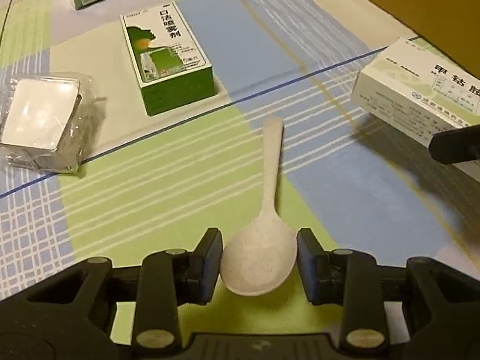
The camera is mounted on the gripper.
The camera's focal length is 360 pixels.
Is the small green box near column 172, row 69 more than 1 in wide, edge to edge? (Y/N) Y
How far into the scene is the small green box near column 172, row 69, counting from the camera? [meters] 0.254 m
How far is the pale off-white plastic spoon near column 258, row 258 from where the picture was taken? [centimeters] 15.6 cm
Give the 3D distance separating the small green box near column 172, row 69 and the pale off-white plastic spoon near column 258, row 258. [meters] 0.159 m
